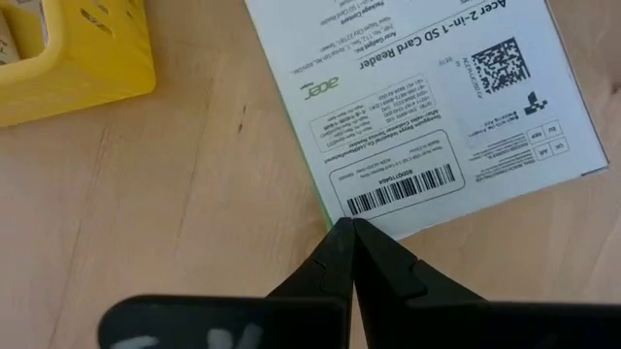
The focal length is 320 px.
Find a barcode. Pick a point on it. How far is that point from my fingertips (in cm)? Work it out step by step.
Where the fingertips would meet: at (342, 232), depth ≈ 11.0 cm
Barcode: at (434, 178), depth ≈ 10.6 cm
Forward = object depth - fingertip depth = 10.6 - 11.0 = -0.4 cm
Right of the fingertips ≈ 3.1 cm
Down from the fingertips ≈ -1.9 cm
Total distance = √(forward² + right² + down²) = √((-0.4)² + 3.1² + (-1.9)²) = 3.7 cm
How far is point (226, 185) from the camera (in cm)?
12.9
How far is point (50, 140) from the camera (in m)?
0.139
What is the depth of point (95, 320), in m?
0.138
